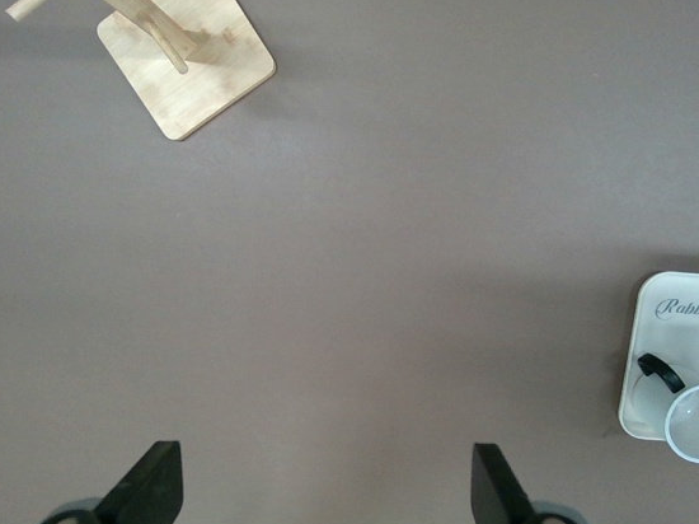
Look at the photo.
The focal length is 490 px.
distance from camera to pixel (482,368) (cm) ... 63.4
pixel (121,416) distance to camera (cm) ... 67.0
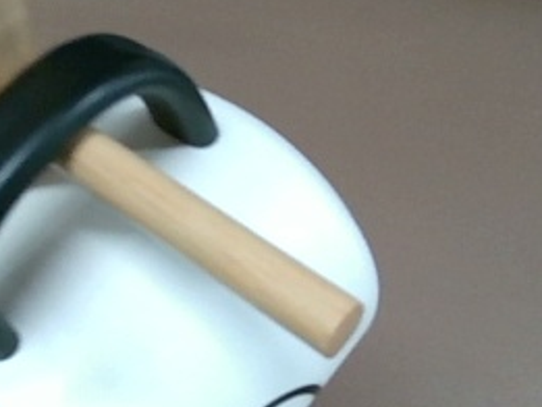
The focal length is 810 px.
distance from camera to pixel (453,216) (cm) ... 50.4
pixel (397,260) distance to camera (cm) ... 48.7
